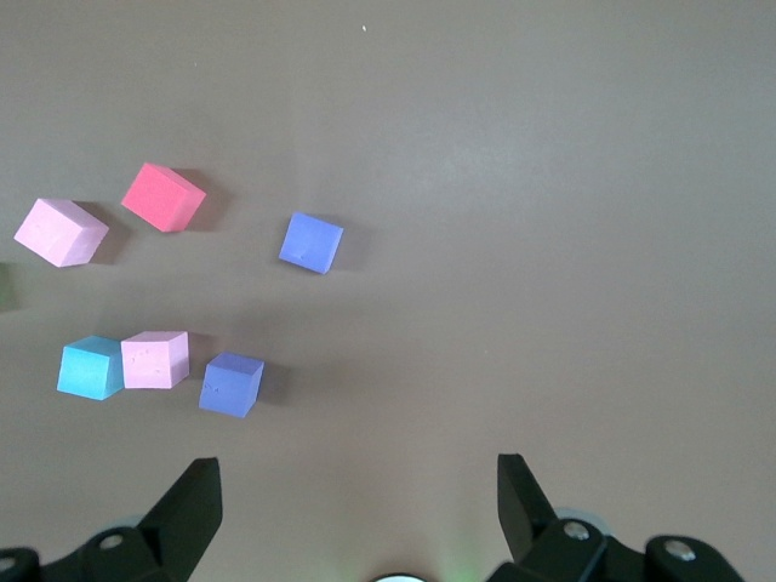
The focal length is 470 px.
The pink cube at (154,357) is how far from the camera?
0.593m
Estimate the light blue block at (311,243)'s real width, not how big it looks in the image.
0.062m
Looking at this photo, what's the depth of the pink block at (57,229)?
0.568m
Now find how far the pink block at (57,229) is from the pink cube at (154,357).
0.193m
